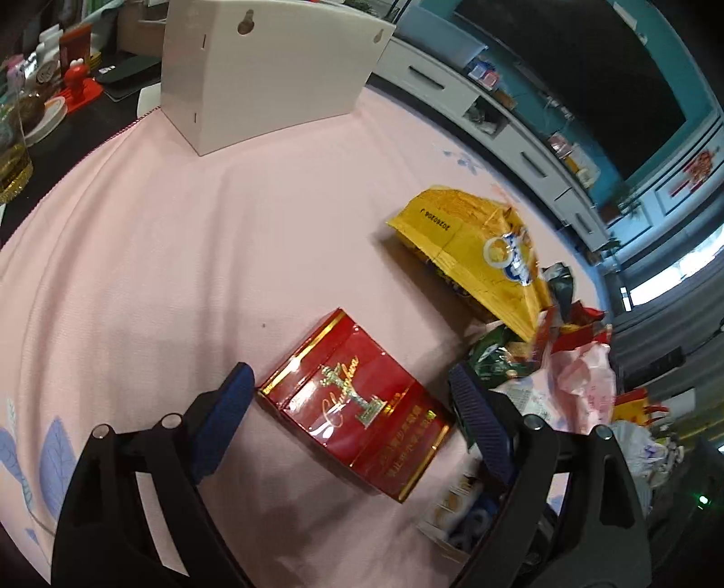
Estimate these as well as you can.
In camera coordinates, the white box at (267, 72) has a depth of 14.7 cm.
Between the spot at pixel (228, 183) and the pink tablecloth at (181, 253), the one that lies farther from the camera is the spot at pixel (228, 183).
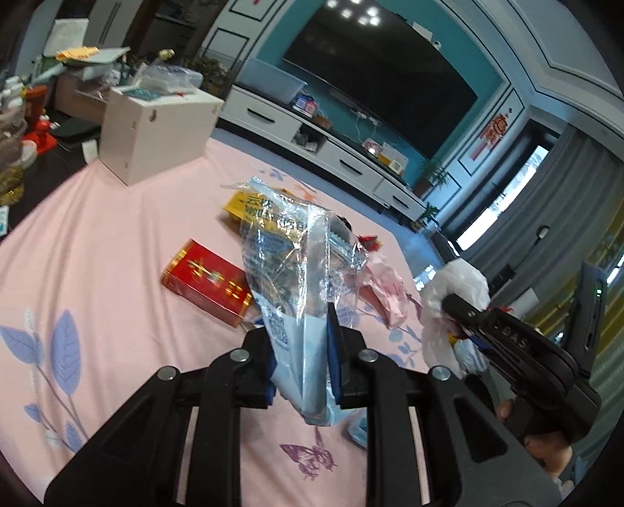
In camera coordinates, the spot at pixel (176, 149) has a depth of 32.0 cm.
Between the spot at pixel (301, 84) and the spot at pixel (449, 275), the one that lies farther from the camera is the spot at pixel (301, 84).
